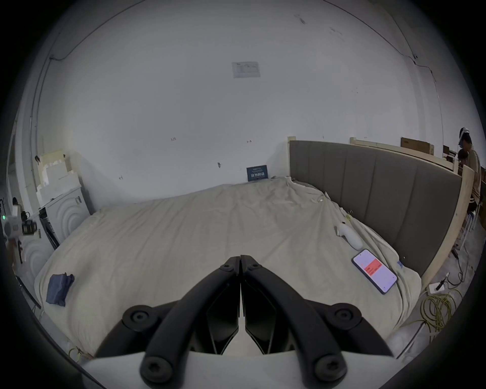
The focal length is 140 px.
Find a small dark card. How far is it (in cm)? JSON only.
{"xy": [257, 172], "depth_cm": 121.6}
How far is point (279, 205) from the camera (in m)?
0.706
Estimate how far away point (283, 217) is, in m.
0.603
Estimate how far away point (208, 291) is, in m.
0.060
